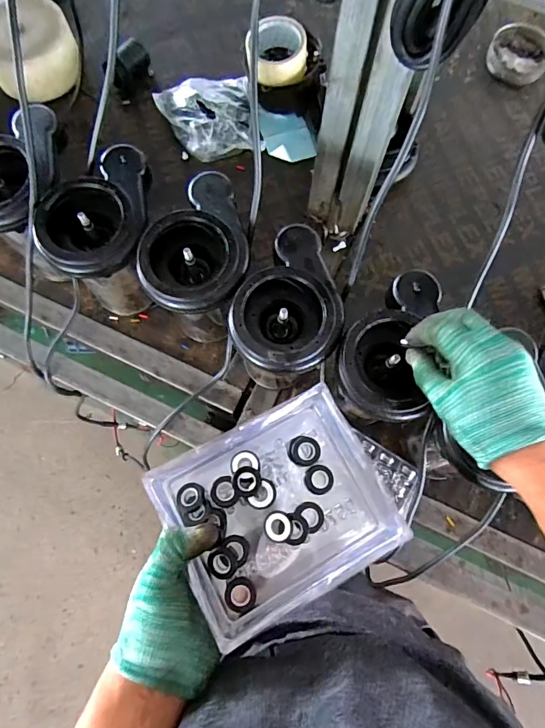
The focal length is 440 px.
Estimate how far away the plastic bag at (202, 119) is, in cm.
72.3
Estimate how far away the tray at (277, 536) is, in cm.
37.9
